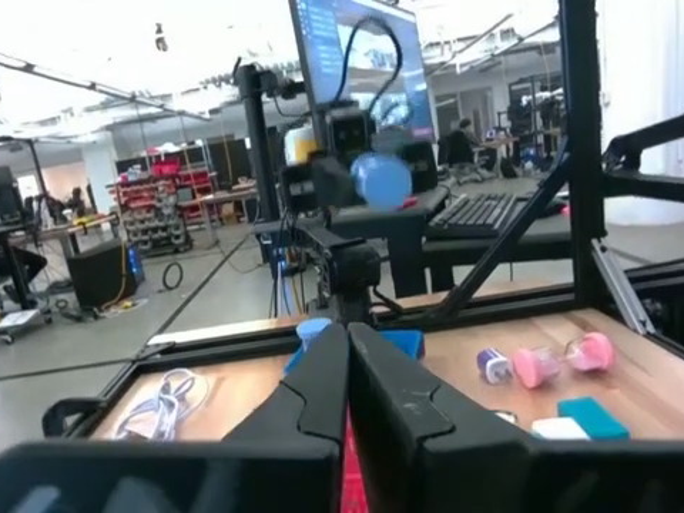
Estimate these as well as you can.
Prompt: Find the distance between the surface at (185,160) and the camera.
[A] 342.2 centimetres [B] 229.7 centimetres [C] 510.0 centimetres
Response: [C]

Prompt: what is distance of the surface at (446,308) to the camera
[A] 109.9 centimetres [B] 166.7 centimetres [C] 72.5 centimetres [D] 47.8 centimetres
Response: [C]

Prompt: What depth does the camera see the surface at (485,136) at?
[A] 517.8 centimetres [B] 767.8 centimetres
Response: [A]

